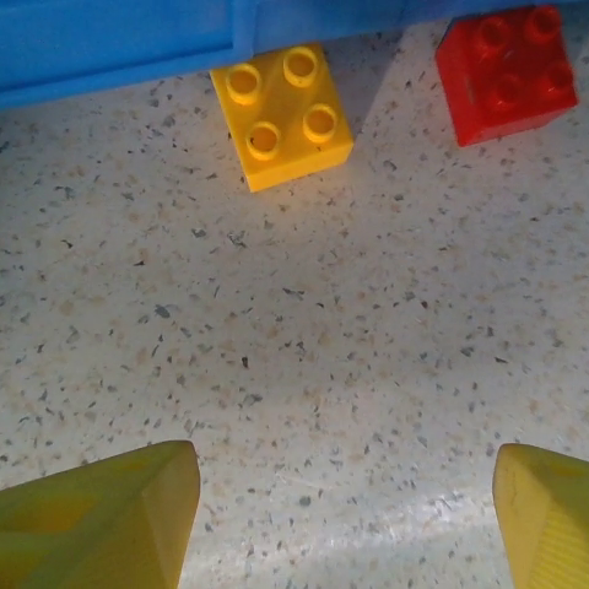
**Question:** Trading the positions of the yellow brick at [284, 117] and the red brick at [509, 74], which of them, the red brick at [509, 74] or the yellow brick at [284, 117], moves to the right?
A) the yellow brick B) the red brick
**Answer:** A)

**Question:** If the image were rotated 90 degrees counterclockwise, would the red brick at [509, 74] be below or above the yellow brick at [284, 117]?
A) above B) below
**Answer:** A)

